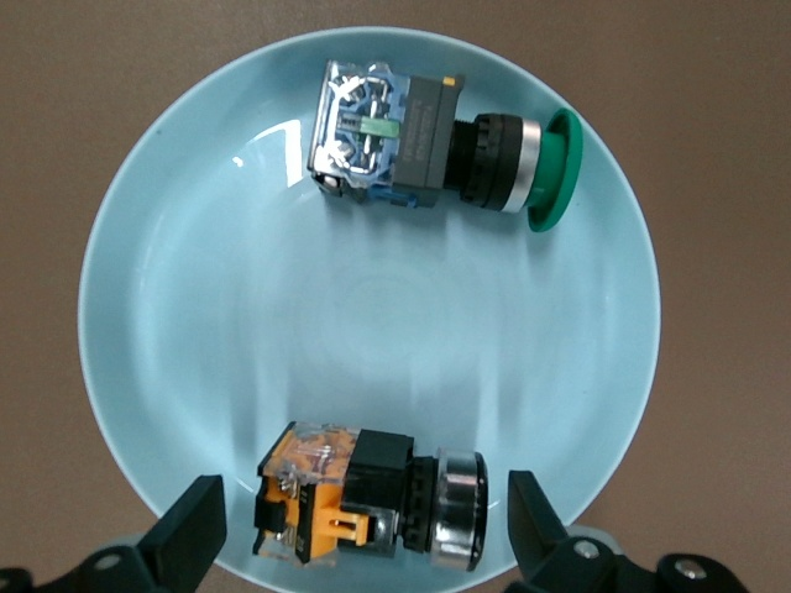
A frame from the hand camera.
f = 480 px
In the gripper's own frame, where vertically is the green cap at column 558, row 171 compared with the gripper's line of pointing? Answer in a sentence. -> Go 4.1 in up.
Is the green cap at column 558, row 171 leftwards compared to the claw? (yes/no) -> no
Robot, is the orange switch at column 371, row 493 under 1.6 in from your finger tips? (yes/no) -> yes
How far into the scene is the green cap at column 558, row 171, counting from the camera? Answer in a sentence. -> I'd say 5.7 in.
